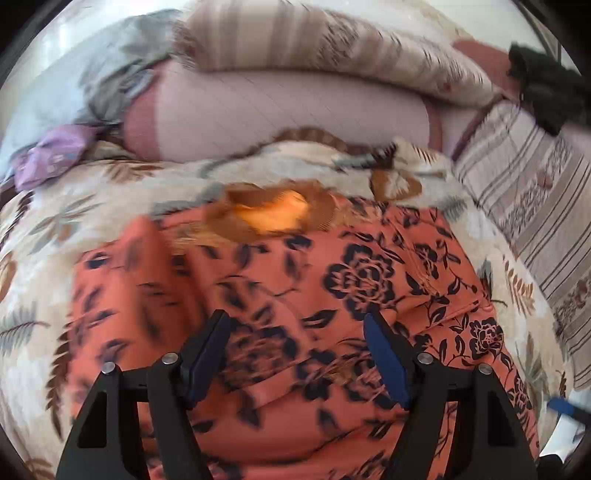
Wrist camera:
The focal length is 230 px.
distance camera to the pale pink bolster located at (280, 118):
0.368 meters.
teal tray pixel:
No teal tray in this image.
